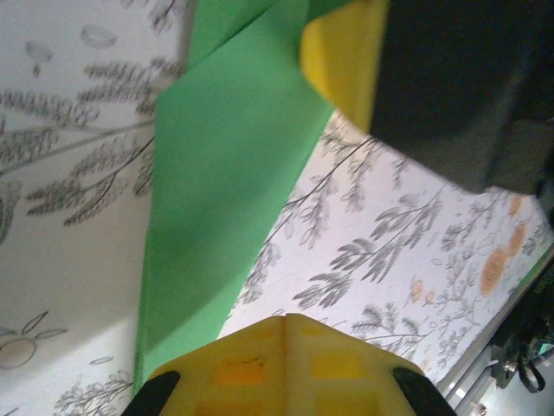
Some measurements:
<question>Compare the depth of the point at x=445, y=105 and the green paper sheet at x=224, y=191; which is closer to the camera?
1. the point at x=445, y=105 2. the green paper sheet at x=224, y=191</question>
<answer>1</answer>
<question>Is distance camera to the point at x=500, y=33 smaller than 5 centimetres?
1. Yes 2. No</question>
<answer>2</answer>
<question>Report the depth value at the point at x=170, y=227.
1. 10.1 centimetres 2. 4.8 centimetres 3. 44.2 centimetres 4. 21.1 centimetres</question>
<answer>1</answer>
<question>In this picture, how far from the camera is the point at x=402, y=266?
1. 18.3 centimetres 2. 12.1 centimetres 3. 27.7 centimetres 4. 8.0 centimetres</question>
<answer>1</answer>
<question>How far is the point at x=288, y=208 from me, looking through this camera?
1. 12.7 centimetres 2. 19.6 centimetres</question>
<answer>1</answer>
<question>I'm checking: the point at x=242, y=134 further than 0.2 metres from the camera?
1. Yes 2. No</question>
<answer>2</answer>
